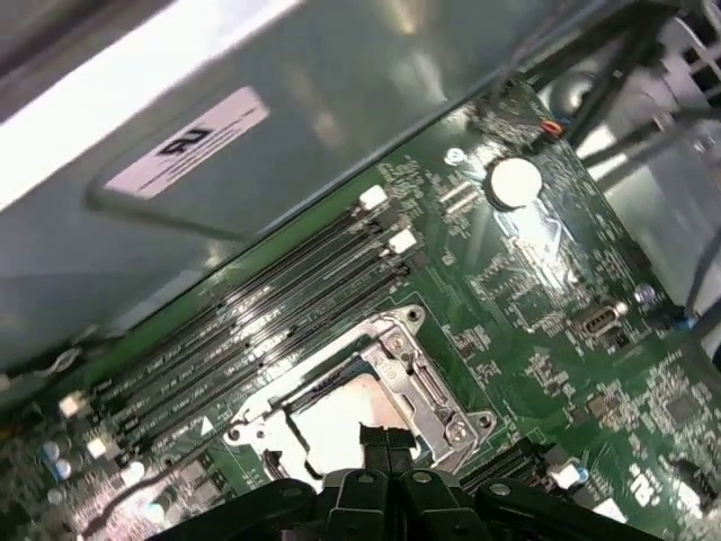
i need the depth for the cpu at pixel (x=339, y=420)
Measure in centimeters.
18.9 cm
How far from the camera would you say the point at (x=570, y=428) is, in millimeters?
196 mm
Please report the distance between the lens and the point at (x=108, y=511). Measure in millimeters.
200 mm
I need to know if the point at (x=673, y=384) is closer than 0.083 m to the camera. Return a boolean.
False
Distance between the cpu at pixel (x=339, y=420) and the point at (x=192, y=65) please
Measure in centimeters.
15.6 cm
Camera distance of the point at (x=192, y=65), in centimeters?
6.3 cm
